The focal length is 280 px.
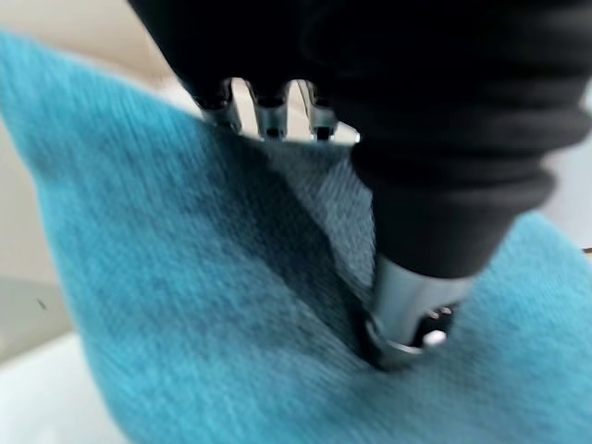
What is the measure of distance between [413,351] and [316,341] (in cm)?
3.0

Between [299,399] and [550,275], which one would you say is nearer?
[299,399]

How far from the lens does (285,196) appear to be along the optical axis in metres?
0.103

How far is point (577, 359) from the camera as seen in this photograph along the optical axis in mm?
92

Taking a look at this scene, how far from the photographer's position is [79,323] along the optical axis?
86 mm

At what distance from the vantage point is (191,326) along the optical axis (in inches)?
3.47

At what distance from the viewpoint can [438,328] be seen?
0.254ft

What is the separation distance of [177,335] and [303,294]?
42 millimetres

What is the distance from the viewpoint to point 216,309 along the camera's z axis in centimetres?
9.0

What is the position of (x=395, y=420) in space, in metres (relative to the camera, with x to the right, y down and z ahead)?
(0.028, 0.059, 0.086)

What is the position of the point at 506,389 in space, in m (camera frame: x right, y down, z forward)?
(0.066, 0.053, 0.091)

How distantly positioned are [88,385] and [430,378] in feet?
0.458

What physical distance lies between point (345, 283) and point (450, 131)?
0.214 ft

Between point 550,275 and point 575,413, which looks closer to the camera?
point 575,413

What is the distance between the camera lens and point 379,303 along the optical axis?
79mm

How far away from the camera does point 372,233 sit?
0.341 feet

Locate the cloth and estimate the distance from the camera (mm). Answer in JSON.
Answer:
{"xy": [186, 306], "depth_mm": 89}
